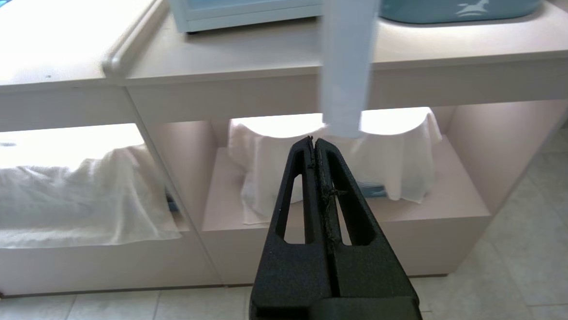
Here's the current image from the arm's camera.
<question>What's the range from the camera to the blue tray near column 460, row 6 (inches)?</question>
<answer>Maybe 22.6 in.</answer>
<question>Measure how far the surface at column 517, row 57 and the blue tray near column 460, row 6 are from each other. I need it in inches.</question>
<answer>~5.7 in</answer>
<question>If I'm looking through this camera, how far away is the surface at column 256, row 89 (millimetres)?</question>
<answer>About 547 mm from the camera.</answer>
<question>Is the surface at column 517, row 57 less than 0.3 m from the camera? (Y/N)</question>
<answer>N</answer>
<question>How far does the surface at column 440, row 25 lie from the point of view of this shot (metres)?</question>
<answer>0.591 m, roughly.</answer>
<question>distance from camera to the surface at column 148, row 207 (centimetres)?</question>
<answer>I'd estimate 86.3 cm.</answer>
